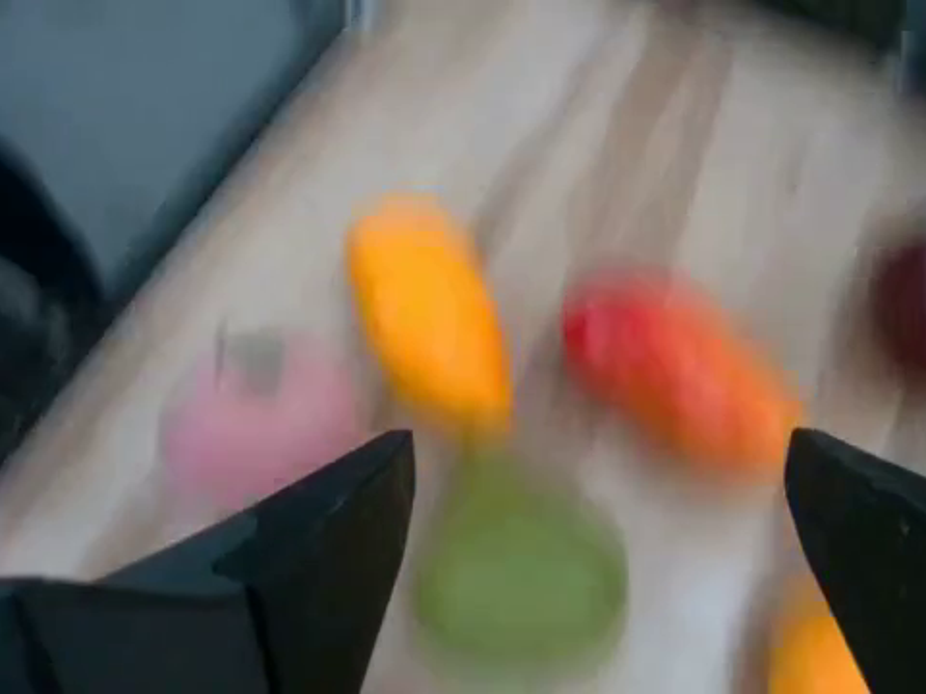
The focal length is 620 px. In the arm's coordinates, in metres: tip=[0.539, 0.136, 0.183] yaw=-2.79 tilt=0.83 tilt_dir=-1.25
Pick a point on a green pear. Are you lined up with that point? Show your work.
Green pear: pixel (519, 575)
Spot straight below the gripper: (540, 582)
Gap right in the image: about -0.009 m
Gap up in the image: about 0.003 m
Image right, in the arm's axes = (cos(yaw), sin(yaw)) = (cos(-2.79), sin(-2.79)) = (-0.939, -0.344)
Image up, in the arm's axes = (-sin(yaw), cos(yaw)) = (0.344, -0.939)
Move = gap right * image right + gap up * image up = -0.009 * (-0.939, -0.344) + 0.003 * (0.344, -0.939) = (0.009, 0.000) m
New position = tip + move = (0.539, 0.136) + (0.009, 0.000) = (0.548, 0.136) m
Distance to move = sqrt(0.009^2 + 0.000^2) = 0.009 m
Lined up (within 0.02 m)? 0.009 < 0.02, so yes
